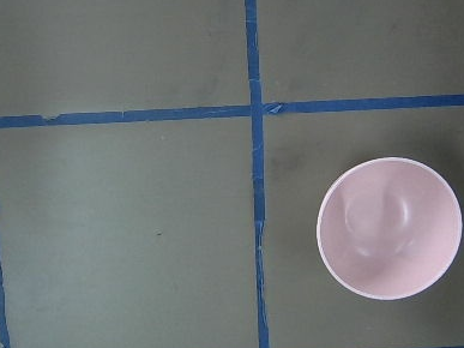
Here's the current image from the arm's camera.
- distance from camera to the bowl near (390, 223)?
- I'd say 20.0 inches.
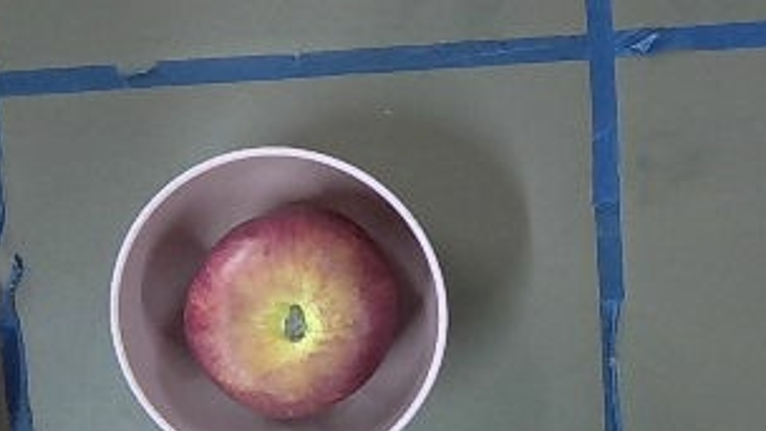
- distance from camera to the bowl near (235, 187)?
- I'd say 17.1 inches.
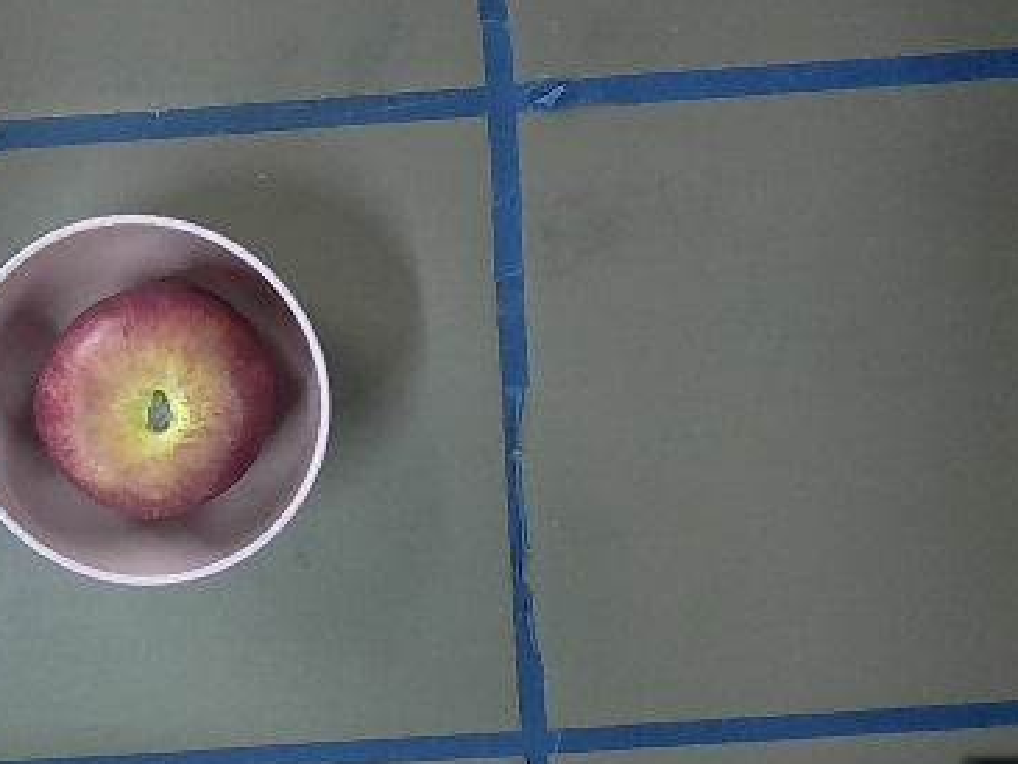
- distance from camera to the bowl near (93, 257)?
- I'd say 16.8 inches.
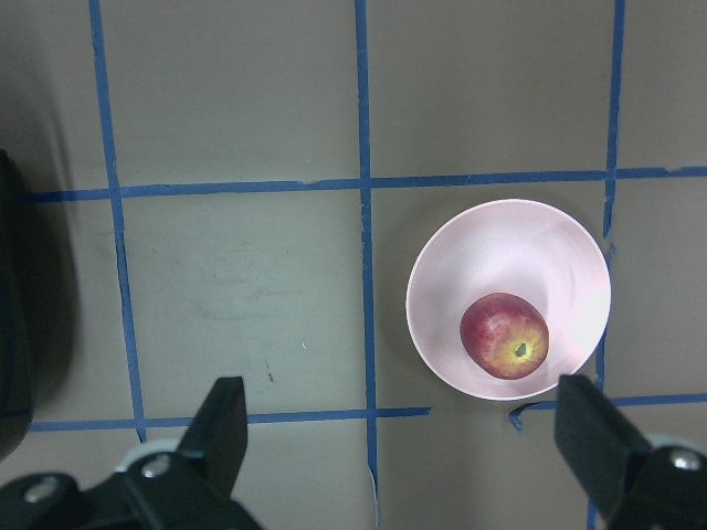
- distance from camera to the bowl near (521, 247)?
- I'd say 20.0 inches.
